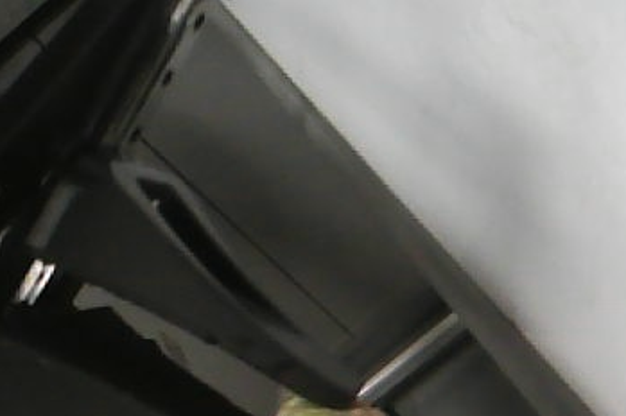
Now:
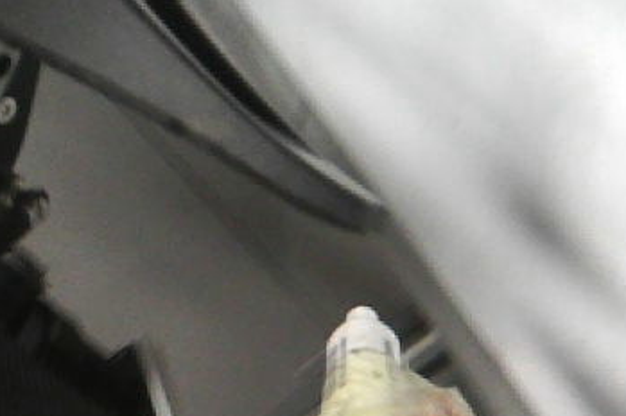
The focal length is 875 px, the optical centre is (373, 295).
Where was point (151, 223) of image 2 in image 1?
hidden
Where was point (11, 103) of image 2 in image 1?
moved
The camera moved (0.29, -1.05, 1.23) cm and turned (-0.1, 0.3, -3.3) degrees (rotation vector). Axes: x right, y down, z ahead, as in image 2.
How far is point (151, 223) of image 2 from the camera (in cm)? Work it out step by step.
Match in image 1: hidden, so can't triangulate
Depth by eye ≈ 117.8 cm
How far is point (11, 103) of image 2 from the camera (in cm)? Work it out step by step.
Match in image 1: it moved, so can't triangulate
Depth by eye ≈ 18.6 cm
